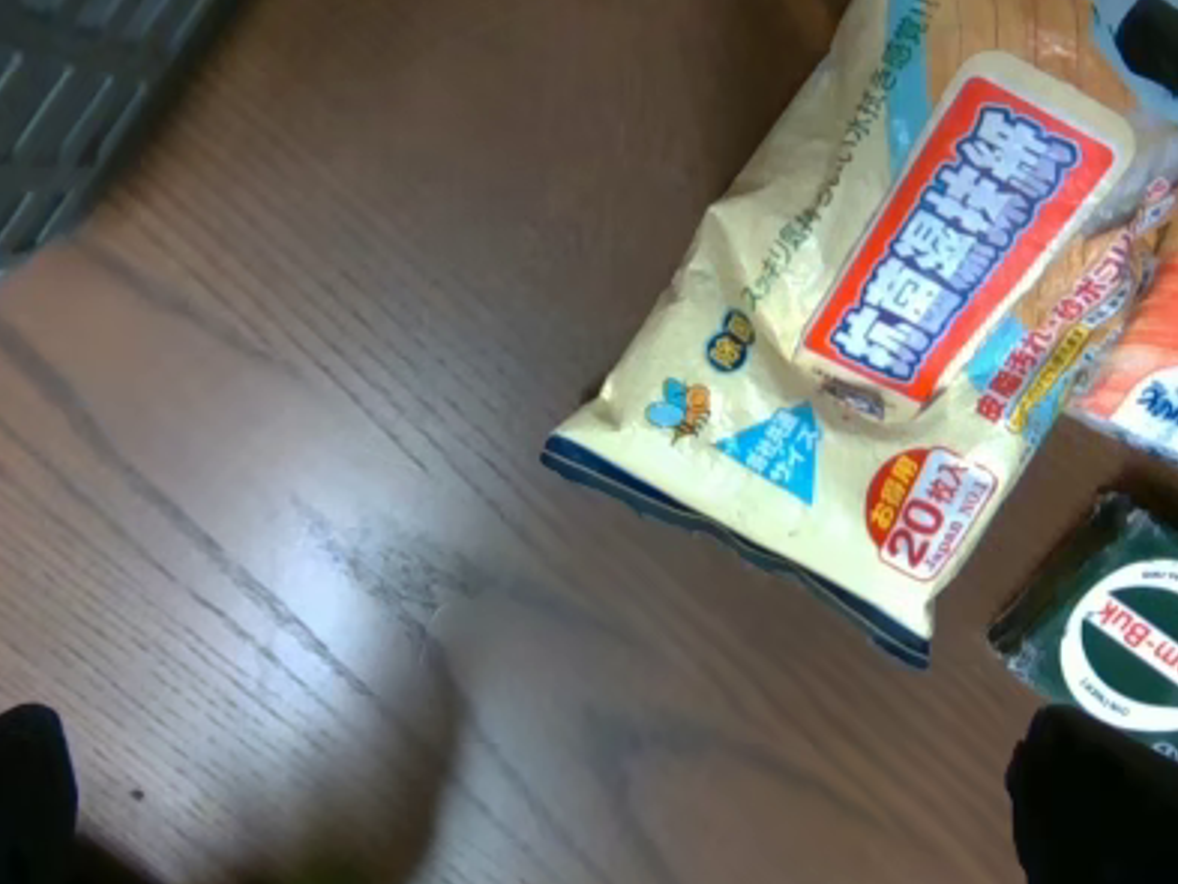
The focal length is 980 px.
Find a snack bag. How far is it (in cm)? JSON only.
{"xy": [1059, 61], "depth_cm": 23.9}
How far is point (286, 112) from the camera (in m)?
0.309
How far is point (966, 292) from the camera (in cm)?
26.5
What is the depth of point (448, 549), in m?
0.330
